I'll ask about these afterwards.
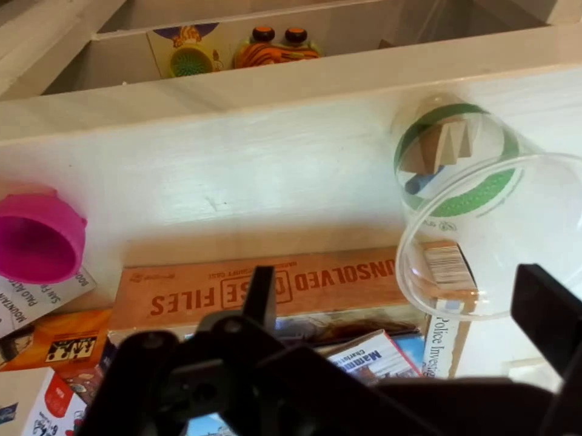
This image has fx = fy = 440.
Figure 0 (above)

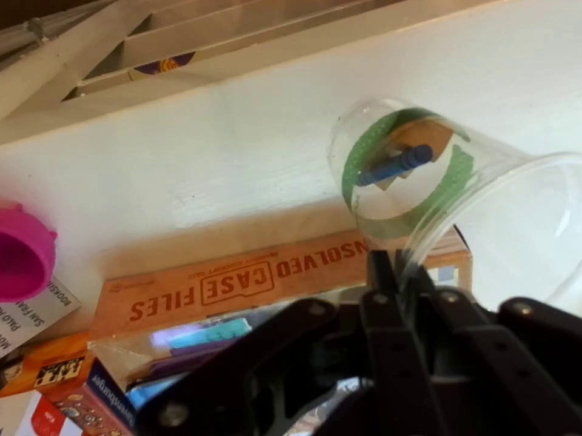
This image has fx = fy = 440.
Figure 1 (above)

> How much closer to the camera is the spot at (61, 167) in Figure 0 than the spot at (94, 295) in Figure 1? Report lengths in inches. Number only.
2.2
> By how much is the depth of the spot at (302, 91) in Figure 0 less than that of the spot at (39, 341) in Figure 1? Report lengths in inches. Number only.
3.5
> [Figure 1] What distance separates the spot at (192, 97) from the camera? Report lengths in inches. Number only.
9.9
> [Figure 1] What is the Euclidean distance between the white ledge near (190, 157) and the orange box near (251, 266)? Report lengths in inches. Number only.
3.3
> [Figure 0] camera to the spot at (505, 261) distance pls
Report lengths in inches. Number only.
13.7
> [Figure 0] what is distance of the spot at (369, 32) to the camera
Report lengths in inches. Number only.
23.6
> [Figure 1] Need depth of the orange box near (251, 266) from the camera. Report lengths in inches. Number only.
12.0
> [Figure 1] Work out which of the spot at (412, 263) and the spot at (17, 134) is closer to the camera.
spot at (412, 263)
